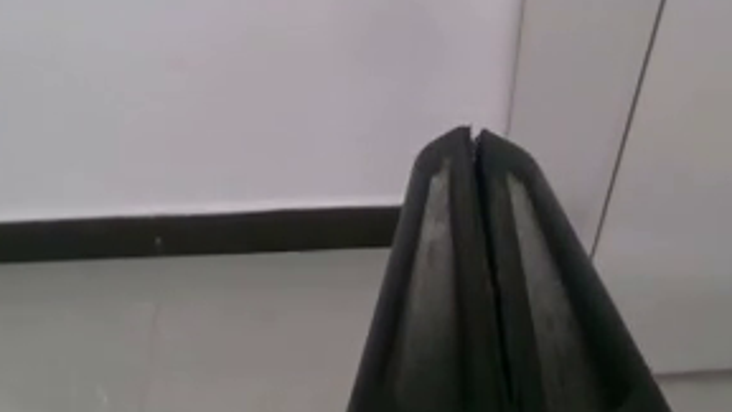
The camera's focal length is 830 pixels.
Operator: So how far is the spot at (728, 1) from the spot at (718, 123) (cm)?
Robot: It's about 8.3 cm.
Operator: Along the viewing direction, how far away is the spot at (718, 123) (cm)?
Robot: About 44.9 cm from the camera.
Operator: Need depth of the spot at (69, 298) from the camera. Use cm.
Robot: That's 83.6 cm.
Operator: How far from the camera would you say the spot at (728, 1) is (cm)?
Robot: 38.8 cm, roughly.
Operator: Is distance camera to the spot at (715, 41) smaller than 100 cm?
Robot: Yes.
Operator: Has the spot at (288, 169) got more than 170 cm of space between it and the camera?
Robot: No.
